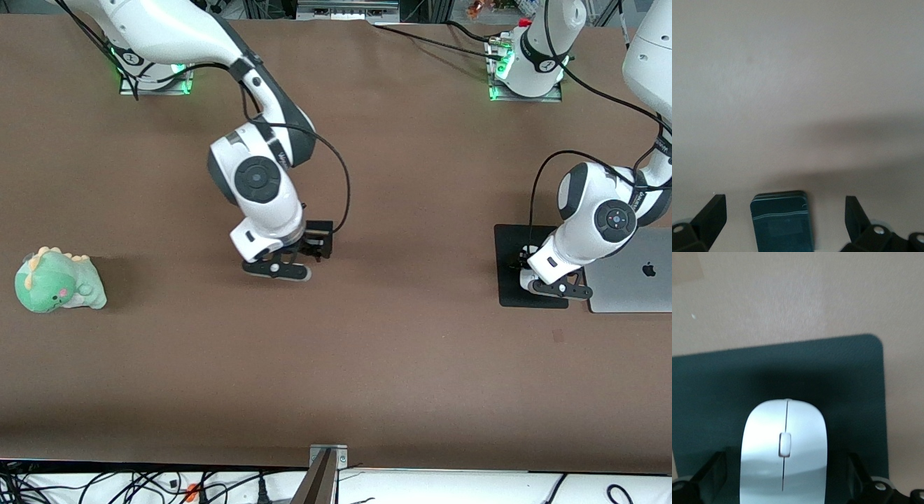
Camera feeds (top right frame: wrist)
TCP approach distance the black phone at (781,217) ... 78 millimeters.
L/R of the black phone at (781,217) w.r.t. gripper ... Left.
